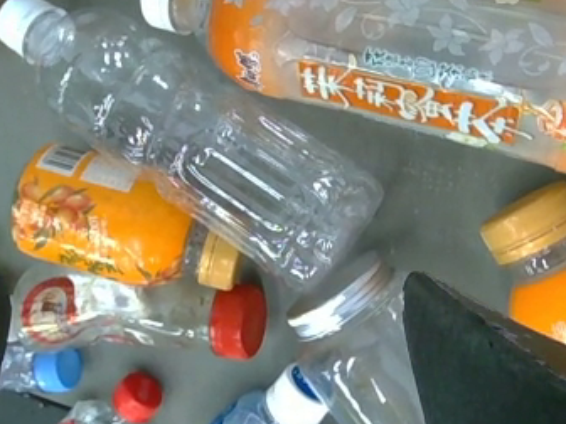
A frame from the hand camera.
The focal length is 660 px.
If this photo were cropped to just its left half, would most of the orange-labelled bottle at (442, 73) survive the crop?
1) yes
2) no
2
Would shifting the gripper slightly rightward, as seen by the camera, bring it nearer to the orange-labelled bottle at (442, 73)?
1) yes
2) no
1
